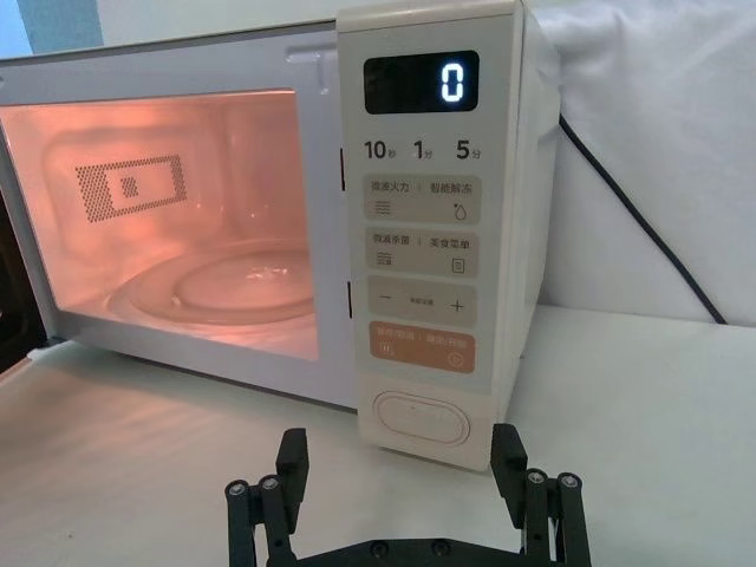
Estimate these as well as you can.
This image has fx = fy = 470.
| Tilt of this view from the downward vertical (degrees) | 69 |
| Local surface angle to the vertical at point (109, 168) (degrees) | 4 |
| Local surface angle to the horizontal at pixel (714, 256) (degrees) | 86 |
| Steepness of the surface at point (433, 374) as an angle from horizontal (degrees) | 90 |
